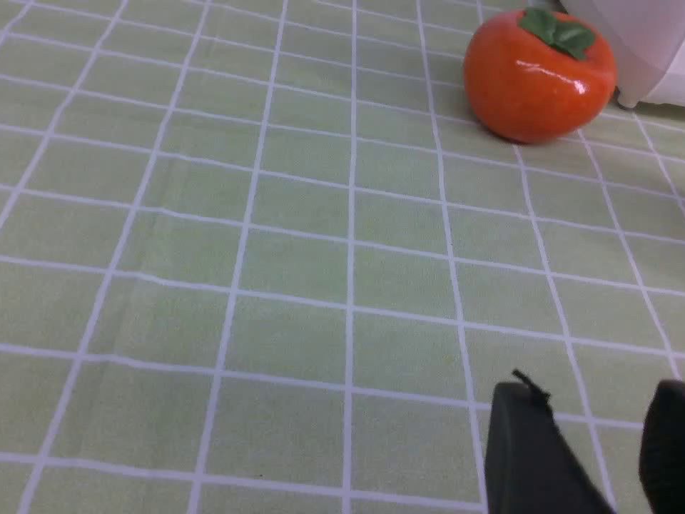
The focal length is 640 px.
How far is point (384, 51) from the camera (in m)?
0.424
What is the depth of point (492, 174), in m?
0.355
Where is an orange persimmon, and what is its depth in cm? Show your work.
Location: (539, 76)
Opposite edges: (465, 90), (613, 59)
Size in pixels = √((613 - 465)² + (90 - 59)²) = 151 px
Physical size ≈ 8.3 cm
Depth = focal length · physical size / size in pixels = 640 · 8.3 / 151 = 35.2 cm
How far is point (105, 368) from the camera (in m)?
0.226
